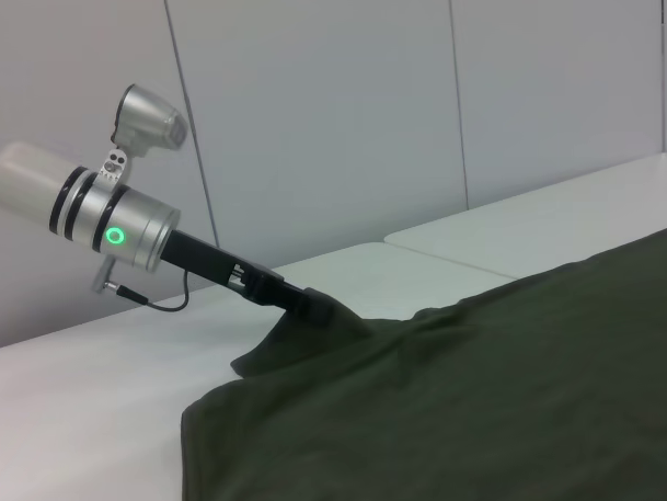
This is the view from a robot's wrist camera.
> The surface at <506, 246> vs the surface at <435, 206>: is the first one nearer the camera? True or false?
True.
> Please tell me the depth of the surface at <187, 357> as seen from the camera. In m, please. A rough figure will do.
0.61 m.
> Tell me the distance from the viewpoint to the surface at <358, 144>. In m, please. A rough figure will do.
0.92 m.
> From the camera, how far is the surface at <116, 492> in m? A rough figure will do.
0.42 m.
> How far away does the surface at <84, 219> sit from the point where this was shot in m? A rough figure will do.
0.50 m.
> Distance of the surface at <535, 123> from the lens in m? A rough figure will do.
1.05 m.
